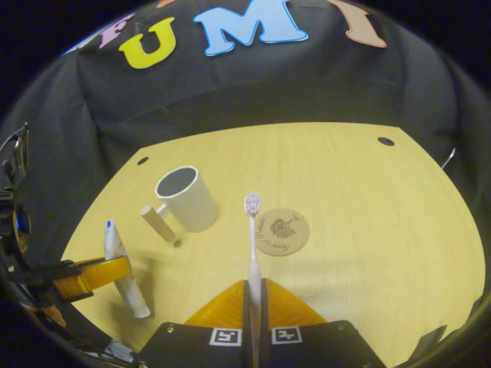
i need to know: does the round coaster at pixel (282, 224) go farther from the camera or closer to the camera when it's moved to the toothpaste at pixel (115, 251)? closer
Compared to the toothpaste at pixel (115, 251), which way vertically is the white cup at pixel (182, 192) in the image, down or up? up
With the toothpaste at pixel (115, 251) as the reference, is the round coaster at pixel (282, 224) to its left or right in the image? right
